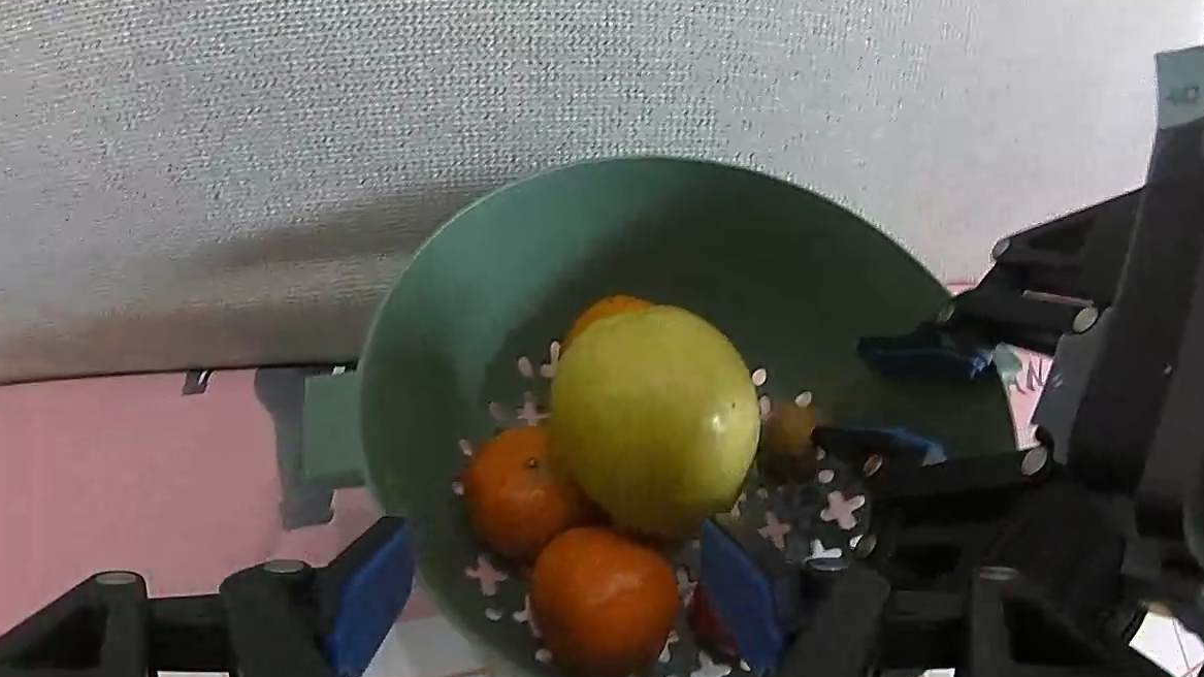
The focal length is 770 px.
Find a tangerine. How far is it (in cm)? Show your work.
Pixel: (599, 593)
Opposite edges: (531, 578), (668, 633)
Apparent span = sqrt((668 - 531)^2 + (633 - 578)^2) = 148 px
Actual span ≈ 4.3 cm
Distance from the camera = focal length * actual span / apparent span = 770 * 4.3 / 148 = 22.4 cm
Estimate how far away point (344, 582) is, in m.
0.106
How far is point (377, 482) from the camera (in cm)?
18.3
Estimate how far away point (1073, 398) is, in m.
0.151
